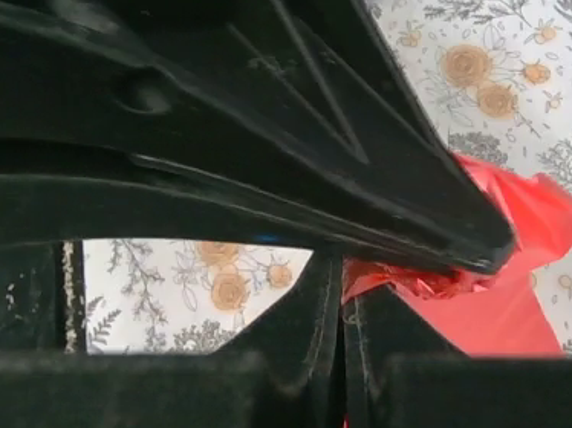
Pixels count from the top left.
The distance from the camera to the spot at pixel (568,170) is 16.3 inches.
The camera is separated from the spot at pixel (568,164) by 16.4 inches.
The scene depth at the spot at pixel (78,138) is 3.8 inches.
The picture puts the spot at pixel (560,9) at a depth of 18.0 inches.
